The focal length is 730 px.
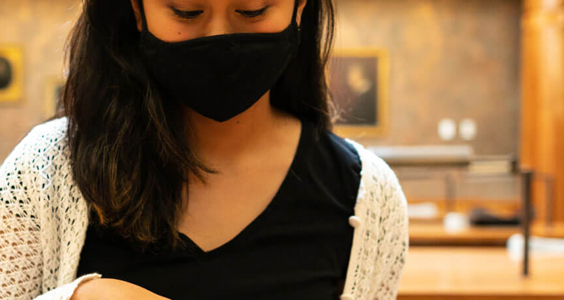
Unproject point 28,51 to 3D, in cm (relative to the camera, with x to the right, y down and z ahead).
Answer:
(-298, -116, 830)

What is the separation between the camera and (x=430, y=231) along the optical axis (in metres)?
5.04

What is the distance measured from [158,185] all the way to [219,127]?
19 cm

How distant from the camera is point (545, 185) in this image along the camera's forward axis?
7.86 meters

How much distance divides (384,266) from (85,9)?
65 centimetres

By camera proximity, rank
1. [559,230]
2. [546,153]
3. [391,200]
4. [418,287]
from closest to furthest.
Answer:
1. [391,200]
2. [418,287]
3. [559,230]
4. [546,153]

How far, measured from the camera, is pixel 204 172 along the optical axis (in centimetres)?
115

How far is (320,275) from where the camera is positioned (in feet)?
3.66

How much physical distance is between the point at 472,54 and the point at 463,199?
5.58 ft

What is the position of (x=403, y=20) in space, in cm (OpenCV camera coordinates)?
(139, -151, 876)

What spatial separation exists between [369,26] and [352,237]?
7746 mm

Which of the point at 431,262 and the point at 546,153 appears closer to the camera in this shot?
the point at 431,262

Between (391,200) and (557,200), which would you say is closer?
(391,200)

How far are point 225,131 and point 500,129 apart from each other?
8130 millimetres

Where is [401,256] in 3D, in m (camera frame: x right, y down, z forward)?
(0.20, 0.19, 1.29)

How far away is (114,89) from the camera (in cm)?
110

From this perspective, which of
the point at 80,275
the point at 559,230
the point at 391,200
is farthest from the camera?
the point at 559,230

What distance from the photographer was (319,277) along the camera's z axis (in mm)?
1115

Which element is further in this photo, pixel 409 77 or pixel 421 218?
pixel 409 77

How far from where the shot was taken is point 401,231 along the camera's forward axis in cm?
128

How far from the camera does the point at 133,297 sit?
2.56 feet

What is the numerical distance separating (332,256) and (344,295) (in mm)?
65

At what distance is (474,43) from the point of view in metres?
8.84
